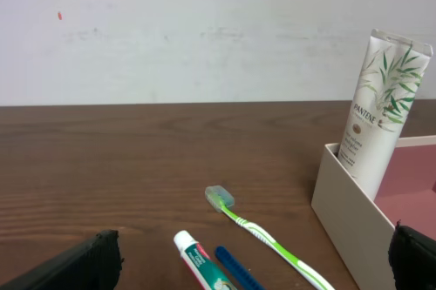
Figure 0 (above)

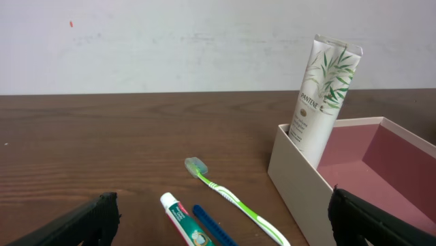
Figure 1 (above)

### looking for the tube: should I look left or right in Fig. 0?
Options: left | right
right

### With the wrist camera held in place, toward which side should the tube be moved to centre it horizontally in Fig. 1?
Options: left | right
left

